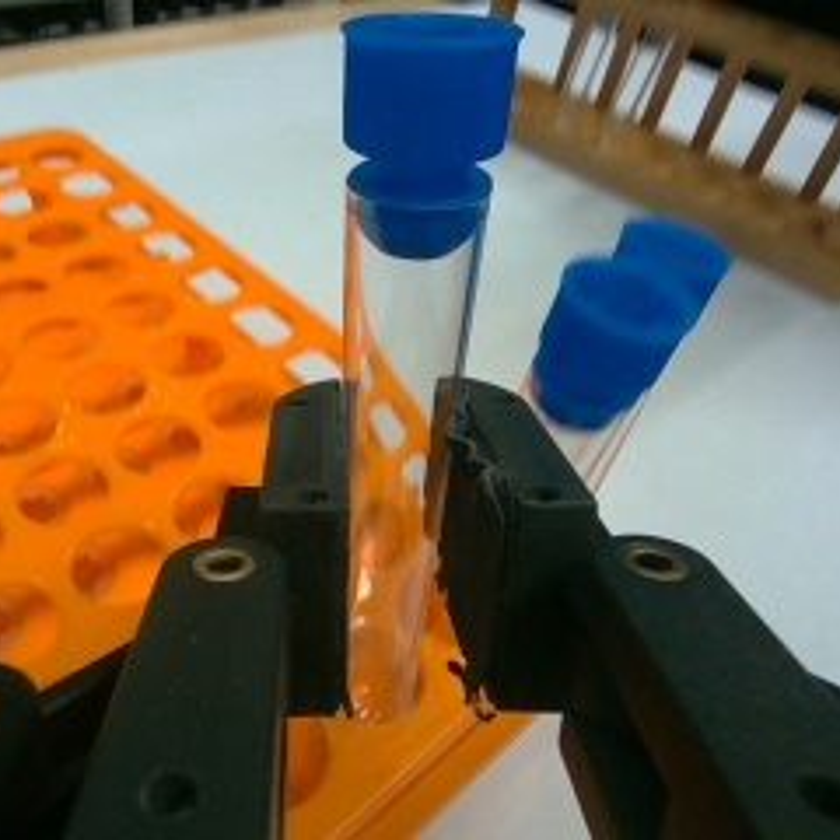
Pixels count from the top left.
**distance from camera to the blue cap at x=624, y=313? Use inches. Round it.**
4 inches.

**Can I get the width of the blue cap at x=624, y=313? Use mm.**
About 15 millimeters.

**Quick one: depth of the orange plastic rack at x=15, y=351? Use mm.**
Estimated at 182 millimeters.

